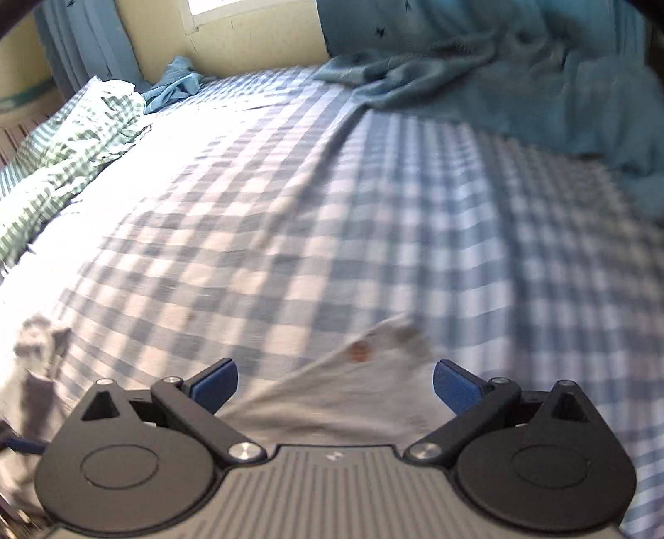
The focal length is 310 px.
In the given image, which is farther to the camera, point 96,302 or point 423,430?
point 96,302

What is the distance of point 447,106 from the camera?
0.487 meters

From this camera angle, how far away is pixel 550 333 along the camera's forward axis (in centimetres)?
22.6

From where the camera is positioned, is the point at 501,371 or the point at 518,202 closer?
the point at 501,371

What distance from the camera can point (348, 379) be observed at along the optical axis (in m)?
0.226

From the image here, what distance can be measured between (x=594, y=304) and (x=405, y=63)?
61.9cm

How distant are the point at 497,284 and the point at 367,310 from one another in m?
0.119

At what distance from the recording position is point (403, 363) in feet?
0.751

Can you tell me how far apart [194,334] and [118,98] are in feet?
2.284

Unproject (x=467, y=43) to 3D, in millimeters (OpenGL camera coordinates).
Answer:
(333, 616, -543)

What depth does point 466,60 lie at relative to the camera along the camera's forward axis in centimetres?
51.2

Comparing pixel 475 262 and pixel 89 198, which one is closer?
pixel 475 262

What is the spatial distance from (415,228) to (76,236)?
0.553 metres

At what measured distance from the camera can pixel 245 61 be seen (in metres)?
0.800

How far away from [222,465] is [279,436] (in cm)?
16.8

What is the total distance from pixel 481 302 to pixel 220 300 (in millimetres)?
240

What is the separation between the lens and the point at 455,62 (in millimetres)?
505

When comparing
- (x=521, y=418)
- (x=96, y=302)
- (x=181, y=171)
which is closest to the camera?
(x=521, y=418)

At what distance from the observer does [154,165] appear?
492 mm

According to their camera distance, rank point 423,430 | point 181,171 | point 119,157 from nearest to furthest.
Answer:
point 423,430 < point 181,171 < point 119,157

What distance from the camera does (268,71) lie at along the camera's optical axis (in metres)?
0.785

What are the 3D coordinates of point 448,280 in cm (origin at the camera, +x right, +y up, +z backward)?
(10.3, 0.6, -26.9)

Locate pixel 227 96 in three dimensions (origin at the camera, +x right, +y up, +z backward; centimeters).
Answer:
(-29.8, 52.5, -69.2)
